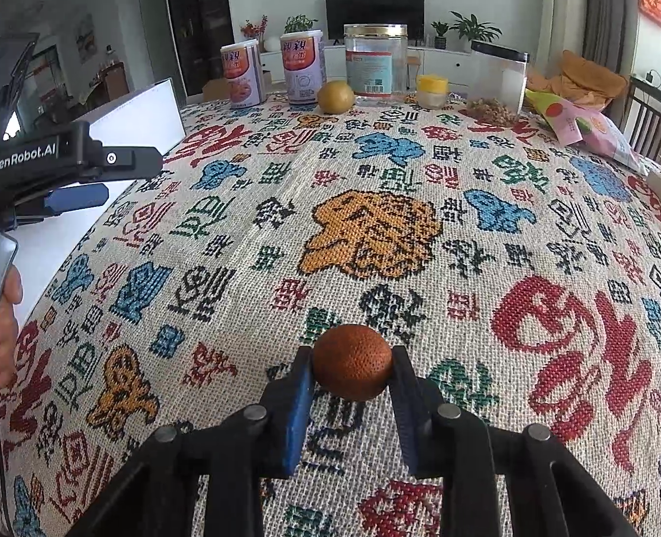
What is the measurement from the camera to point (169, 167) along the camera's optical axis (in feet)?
1.062

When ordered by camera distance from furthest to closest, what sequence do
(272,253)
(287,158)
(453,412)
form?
1. (287,158)
2. (272,253)
3. (453,412)

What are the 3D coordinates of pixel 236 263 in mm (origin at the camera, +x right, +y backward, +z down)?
(-62, -190, -4)

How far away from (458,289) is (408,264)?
34 millimetres

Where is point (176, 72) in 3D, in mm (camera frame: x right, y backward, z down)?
(-2125, -3061, -2658)

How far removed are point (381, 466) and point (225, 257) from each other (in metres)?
0.157

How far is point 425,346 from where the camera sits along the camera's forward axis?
14.0cm

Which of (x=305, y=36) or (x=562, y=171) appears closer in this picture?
(x=562, y=171)

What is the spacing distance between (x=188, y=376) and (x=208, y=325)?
3.2 centimetres

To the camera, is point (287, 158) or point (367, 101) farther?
point (367, 101)

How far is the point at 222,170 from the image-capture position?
0.950ft

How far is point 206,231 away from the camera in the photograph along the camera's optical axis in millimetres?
223

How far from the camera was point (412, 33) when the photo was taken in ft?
6.602

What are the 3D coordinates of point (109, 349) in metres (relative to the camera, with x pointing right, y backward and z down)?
(-0.145, -0.153, 0.051)

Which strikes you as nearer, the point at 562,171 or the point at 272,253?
the point at 272,253

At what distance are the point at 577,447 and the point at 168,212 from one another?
341 mm

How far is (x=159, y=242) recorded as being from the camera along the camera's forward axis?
0.720 ft

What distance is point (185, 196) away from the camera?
0.265 meters

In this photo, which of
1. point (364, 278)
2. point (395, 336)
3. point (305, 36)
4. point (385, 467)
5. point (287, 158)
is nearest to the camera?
point (385, 467)

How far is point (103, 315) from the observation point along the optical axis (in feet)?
0.567

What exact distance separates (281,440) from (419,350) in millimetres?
92

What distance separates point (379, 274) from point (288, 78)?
15.06 inches

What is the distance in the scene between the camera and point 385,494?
0.311ft
